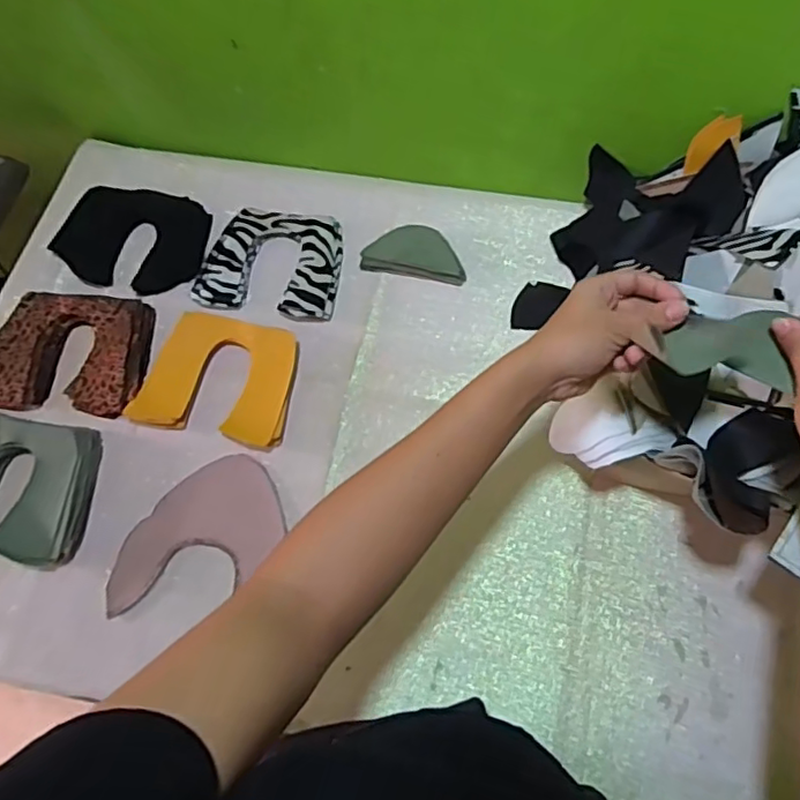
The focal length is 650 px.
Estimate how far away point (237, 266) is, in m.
0.714
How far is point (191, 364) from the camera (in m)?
0.650
